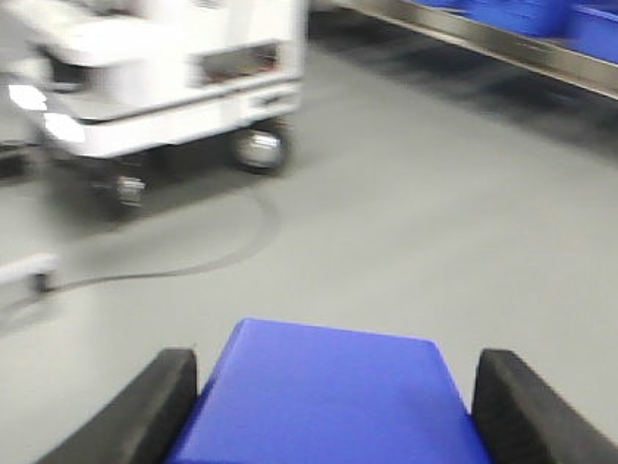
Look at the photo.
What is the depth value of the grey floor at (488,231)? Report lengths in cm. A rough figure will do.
213cm
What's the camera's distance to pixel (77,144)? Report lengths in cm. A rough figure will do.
194cm
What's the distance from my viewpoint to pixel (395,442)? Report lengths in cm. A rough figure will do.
10cm
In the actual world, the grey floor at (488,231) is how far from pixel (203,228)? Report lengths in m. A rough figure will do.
0.83m
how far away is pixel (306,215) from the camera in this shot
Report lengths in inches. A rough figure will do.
85in
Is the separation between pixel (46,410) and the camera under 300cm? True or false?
true
